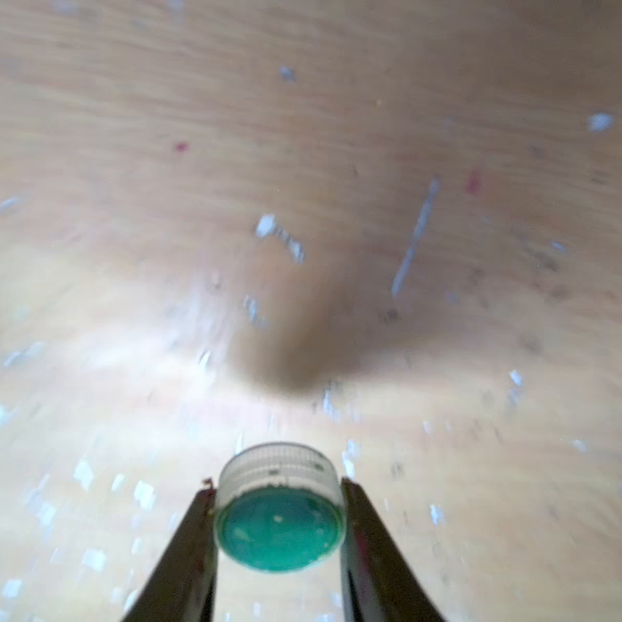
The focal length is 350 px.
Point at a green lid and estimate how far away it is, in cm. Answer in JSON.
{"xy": [280, 527], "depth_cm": 7.9}
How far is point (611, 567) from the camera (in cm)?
16.0
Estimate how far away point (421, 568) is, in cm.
15.9
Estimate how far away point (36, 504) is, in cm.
14.1
